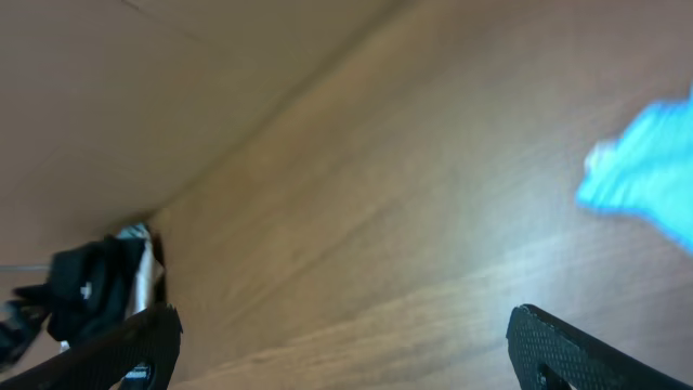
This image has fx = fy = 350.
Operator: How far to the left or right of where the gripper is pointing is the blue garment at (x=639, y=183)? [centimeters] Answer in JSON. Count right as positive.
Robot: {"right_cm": 24.6}
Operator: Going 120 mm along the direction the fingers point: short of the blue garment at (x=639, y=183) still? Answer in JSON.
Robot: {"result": true}
